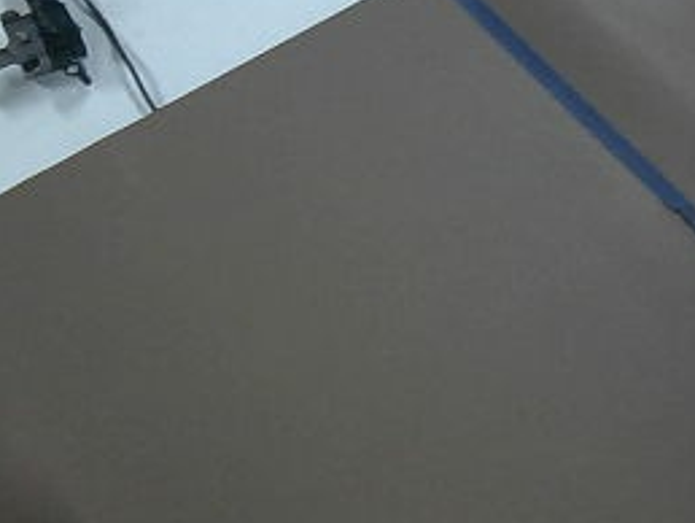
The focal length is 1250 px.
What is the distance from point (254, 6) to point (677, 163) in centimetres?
24.3

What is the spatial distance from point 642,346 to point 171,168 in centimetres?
23.5

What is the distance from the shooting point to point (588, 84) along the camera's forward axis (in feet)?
1.933

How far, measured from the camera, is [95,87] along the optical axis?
64.9cm

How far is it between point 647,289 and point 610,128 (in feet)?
0.297

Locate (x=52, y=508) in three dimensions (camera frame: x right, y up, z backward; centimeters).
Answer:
(-11.5, -9.7, -50.5)

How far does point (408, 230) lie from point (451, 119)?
6.6 cm

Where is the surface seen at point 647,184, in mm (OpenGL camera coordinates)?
(134, 35, -552)

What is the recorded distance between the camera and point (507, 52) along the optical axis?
1.992 feet

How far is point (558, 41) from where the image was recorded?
60.7 cm

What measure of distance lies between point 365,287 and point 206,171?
0.337 feet

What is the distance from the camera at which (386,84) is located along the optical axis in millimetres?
606

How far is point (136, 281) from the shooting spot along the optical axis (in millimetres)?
561

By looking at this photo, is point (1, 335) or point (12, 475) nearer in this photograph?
point (12, 475)

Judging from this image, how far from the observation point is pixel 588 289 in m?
0.525

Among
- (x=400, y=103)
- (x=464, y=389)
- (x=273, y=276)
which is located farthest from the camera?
(x=400, y=103)

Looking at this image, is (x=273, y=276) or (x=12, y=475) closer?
(x=12, y=475)

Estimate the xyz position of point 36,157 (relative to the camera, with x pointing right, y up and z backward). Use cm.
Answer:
(-15.0, 5.0, -62.9)

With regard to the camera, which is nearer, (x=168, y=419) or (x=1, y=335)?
(x=168, y=419)

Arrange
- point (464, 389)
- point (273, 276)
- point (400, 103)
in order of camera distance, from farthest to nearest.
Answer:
point (400, 103) > point (273, 276) > point (464, 389)

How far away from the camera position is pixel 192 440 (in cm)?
51.3

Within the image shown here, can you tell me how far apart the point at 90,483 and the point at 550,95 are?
0.271m

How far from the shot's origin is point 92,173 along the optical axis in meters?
0.600
